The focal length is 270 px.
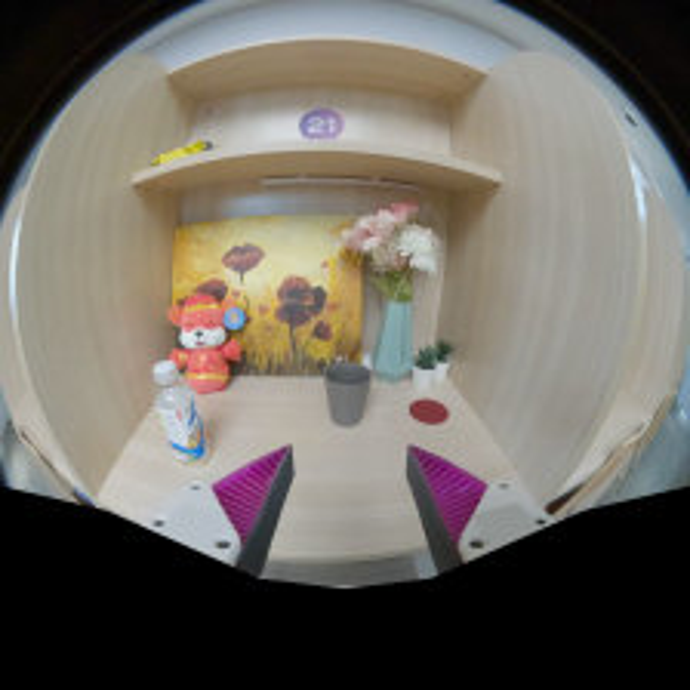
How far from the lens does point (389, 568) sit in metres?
0.763

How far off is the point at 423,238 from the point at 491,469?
1.548 ft

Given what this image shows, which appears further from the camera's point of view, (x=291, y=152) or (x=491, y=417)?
(x=491, y=417)

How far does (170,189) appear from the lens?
481 millimetres

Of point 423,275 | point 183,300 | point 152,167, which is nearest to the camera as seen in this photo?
point 152,167

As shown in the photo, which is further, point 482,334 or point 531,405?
point 482,334

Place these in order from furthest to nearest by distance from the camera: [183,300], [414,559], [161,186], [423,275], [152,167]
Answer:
1. [414,559]
2. [423,275]
3. [183,300]
4. [161,186]
5. [152,167]

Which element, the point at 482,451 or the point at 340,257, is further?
the point at 340,257

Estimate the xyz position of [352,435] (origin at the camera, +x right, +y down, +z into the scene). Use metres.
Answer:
(0.013, 0.170, 0.482)

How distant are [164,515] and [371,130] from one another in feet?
2.561

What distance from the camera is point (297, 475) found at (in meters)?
0.386

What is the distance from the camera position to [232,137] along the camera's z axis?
0.502 metres

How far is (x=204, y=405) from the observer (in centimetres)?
53.6

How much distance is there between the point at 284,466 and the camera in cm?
13.0

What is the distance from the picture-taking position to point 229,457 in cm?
40.5

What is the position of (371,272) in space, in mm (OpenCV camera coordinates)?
(66, -186, 684)

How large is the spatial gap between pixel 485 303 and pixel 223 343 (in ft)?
1.917

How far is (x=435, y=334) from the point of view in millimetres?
770

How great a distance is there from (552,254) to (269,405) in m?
0.607

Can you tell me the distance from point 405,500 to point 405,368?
0.338 m

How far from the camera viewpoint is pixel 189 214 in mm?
585

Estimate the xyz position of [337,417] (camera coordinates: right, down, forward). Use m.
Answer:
(-0.016, 0.138, 0.497)

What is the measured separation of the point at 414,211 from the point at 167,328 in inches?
26.25
